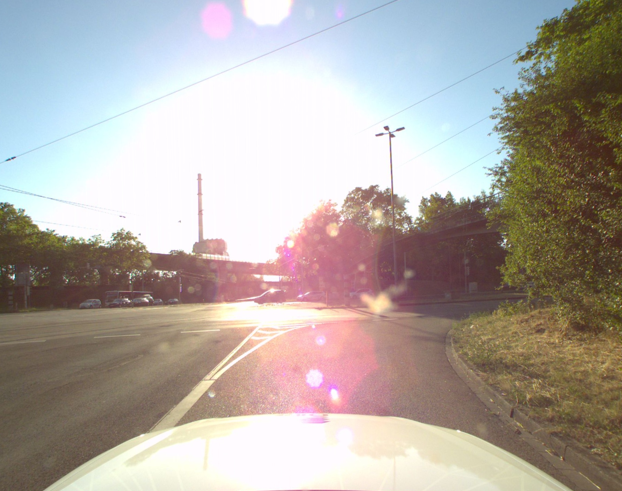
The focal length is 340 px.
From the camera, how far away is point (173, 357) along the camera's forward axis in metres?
7.61

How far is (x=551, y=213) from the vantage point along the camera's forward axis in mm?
6580

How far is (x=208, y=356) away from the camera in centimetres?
777

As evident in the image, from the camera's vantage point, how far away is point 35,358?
7.81 metres

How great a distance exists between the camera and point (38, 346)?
9.78 meters

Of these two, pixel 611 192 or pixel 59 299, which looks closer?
pixel 611 192

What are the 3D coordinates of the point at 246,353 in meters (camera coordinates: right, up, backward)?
(-1.58, -2.58, -7.87)

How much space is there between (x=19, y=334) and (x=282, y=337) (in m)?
11.8

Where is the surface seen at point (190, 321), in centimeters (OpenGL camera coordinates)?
(-653, -403, -1762)

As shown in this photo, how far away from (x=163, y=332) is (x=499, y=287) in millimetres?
11540

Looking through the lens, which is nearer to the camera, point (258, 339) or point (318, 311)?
point (258, 339)

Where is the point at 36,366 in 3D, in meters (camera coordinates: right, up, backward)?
(-5.98, -2.59, -6.84)

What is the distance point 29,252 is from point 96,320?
43.4 meters

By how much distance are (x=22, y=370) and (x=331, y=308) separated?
788 inches

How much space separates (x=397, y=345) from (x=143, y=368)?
6.18 metres

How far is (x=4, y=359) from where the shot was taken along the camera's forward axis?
25.2 ft

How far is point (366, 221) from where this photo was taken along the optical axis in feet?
225

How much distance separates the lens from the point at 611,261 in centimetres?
599

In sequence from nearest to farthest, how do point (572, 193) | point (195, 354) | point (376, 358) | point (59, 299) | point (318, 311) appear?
point (572, 193)
point (376, 358)
point (195, 354)
point (318, 311)
point (59, 299)

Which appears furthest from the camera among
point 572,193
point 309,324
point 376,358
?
point 309,324

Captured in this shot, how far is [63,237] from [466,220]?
80.1m

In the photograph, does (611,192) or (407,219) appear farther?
(407,219)

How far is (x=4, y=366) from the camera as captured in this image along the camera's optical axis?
684 cm
